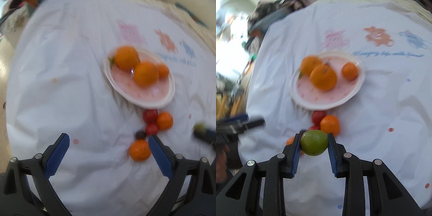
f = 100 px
Say the depth of the green fruit at x=314, y=145. In metres, please. Answer in a sentence.

Its depth is about 0.099 metres.

Estimate how far from the lens the spot at pixel x=234, y=147 is. In metres, please. Tell me briefly.

Estimated at 0.235 metres.

farther from camera: the pink plate at x=302, y=98 than the spot at pixel x=312, y=142? True or false?

true

Tell me the distance from the camera to the spot at pixel x=393, y=79. In metres, please. Answer in a sentence.

The camera is 0.196 metres from the spot at pixel x=393, y=79.

Depth comparison between the spot at pixel x=310, y=43 and the spot at pixel x=241, y=92: which is farther? Answer in a sentence.

The spot at pixel x=241, y=92 is more distant.

Taking depth into account, what's the distance between the green fruit at x=314, y=145 and the pink plate at x=302, y=98, in metres? Tell me briefly.

Close to 0.170 metres.

Tell me the distance from the viewpoint to the spot at pixel x=259, y=166. In metres, please. Tell me briefly.

0.058 metres.

